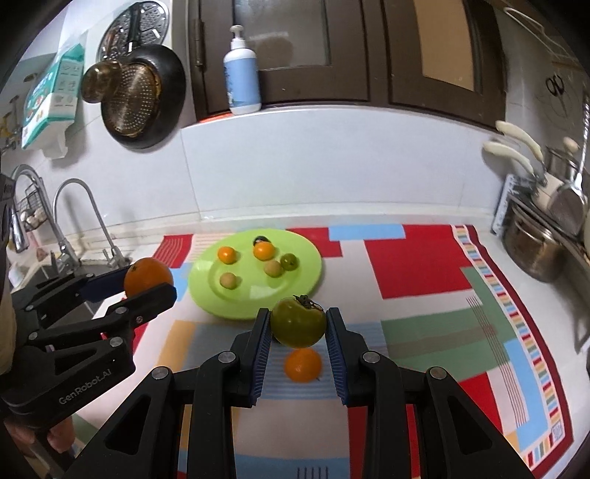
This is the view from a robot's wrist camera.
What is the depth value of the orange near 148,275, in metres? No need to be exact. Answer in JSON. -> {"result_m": 0.13}
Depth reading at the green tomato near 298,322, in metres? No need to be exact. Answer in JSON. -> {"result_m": 0.10}
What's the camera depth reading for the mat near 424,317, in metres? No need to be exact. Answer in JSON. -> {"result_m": 0.27}
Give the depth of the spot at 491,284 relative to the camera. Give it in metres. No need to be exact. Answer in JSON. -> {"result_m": 0.30}
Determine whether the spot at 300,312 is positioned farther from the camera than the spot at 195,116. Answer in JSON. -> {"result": false}
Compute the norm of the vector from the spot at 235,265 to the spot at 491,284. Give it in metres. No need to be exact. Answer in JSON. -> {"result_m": 0.47}
